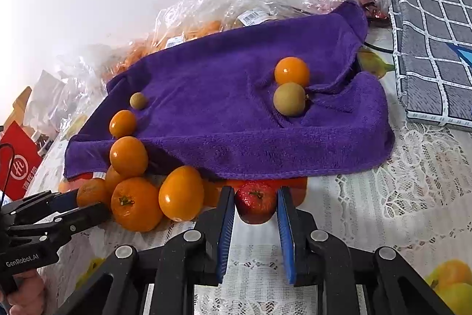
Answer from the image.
Input: which direction does the yellow-green fruit at [290, 95] need to be dragged to reach the purple towel at [209, 116], right or left? Format: JSON
Output: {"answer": "left"}
Input: To be at the small red fruit at [256, 201], must the yellow-green fruit at [290, 95] go farther from the camera or closer to it? Format: JSON
Output: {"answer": "closer"}
Input: So the gripper opens to 6 centimetres. Is the yellow-green fruit at [290, 95] too wide for it? Format: JSON
Output: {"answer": false}
Input: What should the robot do to move the purple towel at [209, 116] to where the small red fruit at [256, 201] is? Give the distances along the camera's left/right, up/down and forward/back. I need it in centimeters. Use signs: + is right and up and forward. Format: JSON
Output: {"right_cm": 4.6, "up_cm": -5.1, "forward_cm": -11.1}
Input: If the robot picked up the yellow-green fruit at [290, 95], which way would it have to carry it in the image to reach the small red fruit at [256, 201], down or up? Format: JSON
Output: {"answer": "down"}
